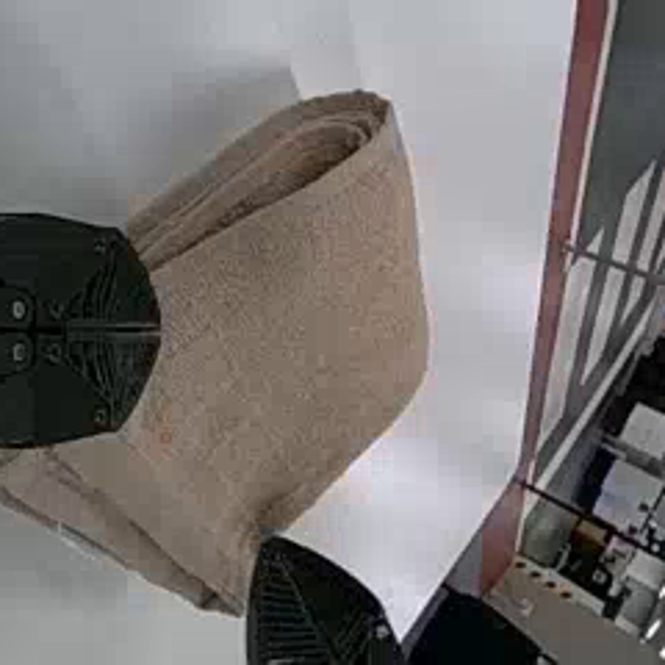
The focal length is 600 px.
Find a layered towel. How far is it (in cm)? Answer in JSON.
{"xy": [275, 242], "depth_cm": 23.5}
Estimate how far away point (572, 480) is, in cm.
753.2
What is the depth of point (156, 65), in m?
0.20
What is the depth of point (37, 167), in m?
0.18
